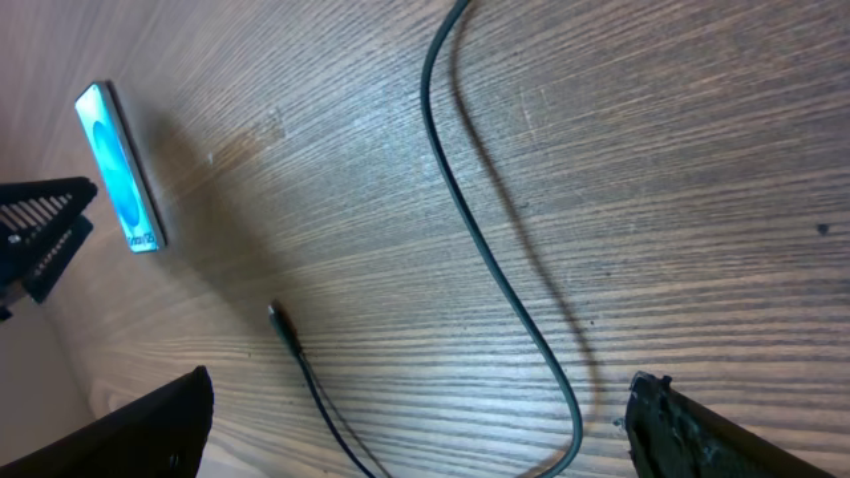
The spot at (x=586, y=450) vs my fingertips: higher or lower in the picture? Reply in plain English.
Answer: The spot at (x=586, y=450) is lower in the picture.
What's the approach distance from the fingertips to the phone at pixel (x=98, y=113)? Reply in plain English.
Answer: The phone at pixel (x=98, y=113) lies ahead of the gripper tips, along the gripper axis, by 29.5cm.
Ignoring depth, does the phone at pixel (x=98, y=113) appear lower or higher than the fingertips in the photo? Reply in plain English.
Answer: The phone at pixel (x=98, y=113) is higher in the photo.
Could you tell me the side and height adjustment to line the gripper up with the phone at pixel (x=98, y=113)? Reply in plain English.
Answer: Lining the jaws up with the phone at pixel (x=98, y=113) requires a translation of 27.2cm left and 1.8cm up.
